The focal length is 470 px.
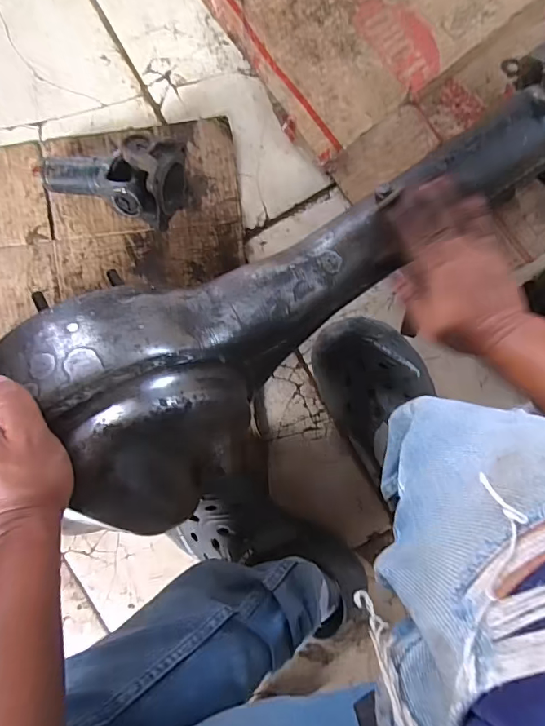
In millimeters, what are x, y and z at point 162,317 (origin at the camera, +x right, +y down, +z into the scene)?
(-87, -36, 370)

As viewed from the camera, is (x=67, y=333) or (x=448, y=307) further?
(x=448, y=307)

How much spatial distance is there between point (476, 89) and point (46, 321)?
1.688 feet

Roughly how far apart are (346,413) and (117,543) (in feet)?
1.157

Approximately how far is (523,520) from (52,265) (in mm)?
581

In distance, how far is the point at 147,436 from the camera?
34.5 centimetres

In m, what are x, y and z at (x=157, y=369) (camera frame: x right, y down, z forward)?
(-0.086, 0.005, 0.351)

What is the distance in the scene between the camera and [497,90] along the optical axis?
1.710 ft

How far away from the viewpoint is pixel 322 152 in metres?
0.535

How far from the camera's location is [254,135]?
1.783 feet

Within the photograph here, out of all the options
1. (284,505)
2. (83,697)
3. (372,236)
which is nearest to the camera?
(83,697)

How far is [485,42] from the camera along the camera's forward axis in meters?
0.513

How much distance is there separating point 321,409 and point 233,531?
17.8 cm

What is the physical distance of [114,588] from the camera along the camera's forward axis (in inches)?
24.35

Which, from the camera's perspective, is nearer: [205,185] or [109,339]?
[109,339]

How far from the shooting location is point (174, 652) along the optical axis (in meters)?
0.377

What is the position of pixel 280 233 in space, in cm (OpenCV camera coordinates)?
(0.9, -15.5, 55.9)

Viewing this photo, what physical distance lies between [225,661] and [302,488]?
0.233 meters

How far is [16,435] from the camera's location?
0.298 metres

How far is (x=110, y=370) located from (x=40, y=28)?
469 mm

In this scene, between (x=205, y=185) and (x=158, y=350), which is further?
(x=205, y=185)

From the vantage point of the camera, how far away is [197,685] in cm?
36.7

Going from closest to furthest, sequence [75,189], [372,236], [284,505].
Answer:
[372,236], [75,189], [284,505]
